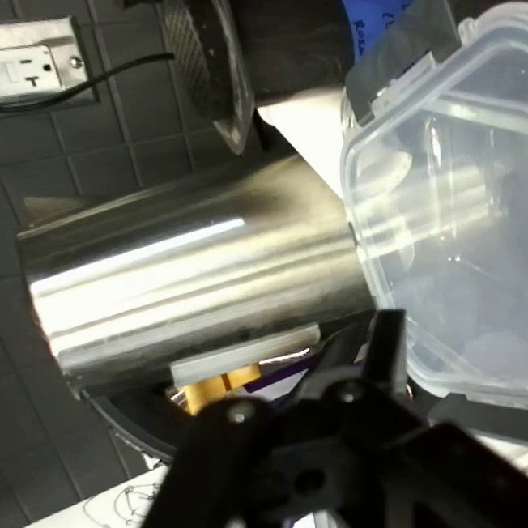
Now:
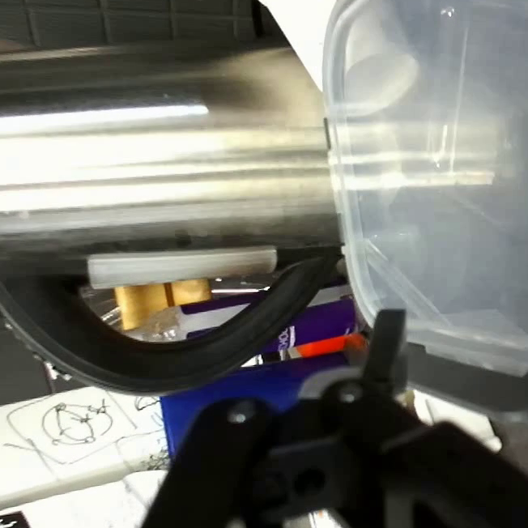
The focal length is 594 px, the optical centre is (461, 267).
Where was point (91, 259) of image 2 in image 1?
[173, 365]
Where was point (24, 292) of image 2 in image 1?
[127, 403]
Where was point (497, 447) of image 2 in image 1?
out of view
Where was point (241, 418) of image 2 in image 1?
on the gripper
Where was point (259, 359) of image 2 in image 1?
hidden
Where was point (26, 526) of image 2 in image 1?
out of view
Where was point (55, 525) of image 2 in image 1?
out of view
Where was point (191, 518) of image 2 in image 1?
on the gripper
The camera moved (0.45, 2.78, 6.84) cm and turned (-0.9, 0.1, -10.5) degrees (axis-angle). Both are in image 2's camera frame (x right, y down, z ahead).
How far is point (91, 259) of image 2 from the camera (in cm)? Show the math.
In image 1: (173, 365)
Lens distortion: small
With the camera's turn undone = (173, 365) rotated by (0.9, -0.1, 10.5) degrees = (160, 301)
Shift in x = 160 − 91 = 69 px
Pixels from centre = 160 − 461 = -301 px
Depth = (focal length × move right − pixels from centre × move ahead) ÷ shift = (594 × 0.45 − (-301) × 6.84) ÷ 69 = (267.3 − (-2058.84)) ÷ 69 = 2326.14 ÷ 69 = 33.7 cm
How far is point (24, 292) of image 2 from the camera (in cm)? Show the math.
In image 1: (127, 403)
Lens distortion: small
With the camera's turn undone = (127, 403) rotated by (0.9, -0.1, 10.5) degrees = (108, 330)
Shift in x = 108 − 24 = 84 px
Pixels from centre = 108 − 461 = -353 px
Depth = (focal length × move right − pixels from centre × move ahead) ÷ shift = (594 × 0.45 − (-353) × 6.84) ÷ 84 = (267.3 − (-2414.52)) ÷ 84 = 2681.82 ÷ 84 = 31.9 cm
